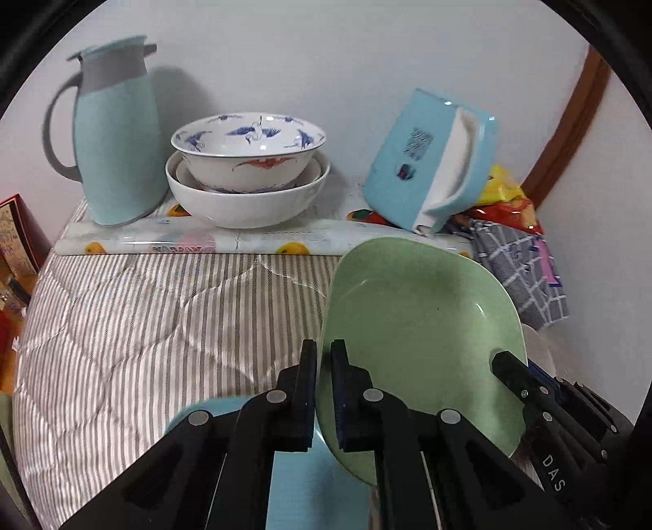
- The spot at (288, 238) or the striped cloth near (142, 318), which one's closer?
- The striped cloth near (142, 318)
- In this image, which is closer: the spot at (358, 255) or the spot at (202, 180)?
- The spot at (358, 255)
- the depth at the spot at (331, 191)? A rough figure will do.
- 15 inches
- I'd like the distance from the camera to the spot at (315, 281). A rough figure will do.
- 11 inches
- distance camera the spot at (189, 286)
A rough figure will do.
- 9 inches
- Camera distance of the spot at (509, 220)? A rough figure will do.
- 14 inches
